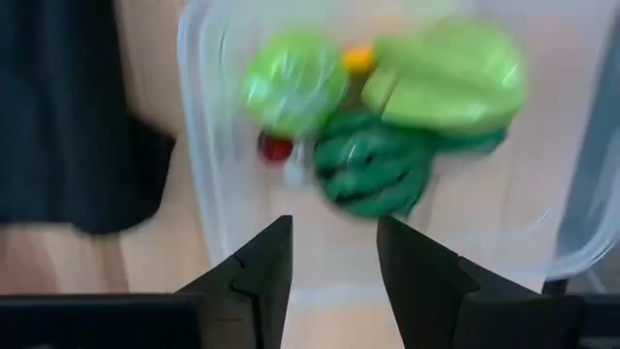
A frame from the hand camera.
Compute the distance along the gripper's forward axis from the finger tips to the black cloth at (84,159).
Estimated 58 mm.
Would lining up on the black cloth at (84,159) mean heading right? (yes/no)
No.
